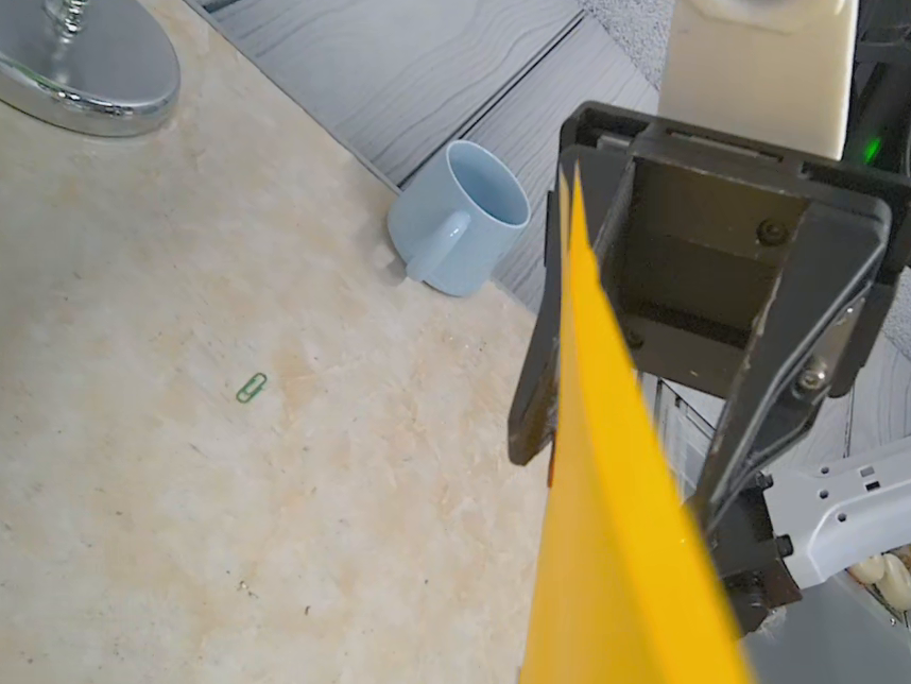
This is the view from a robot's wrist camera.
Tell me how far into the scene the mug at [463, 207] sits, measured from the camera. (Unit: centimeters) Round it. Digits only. 56
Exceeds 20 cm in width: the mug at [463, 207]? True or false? false
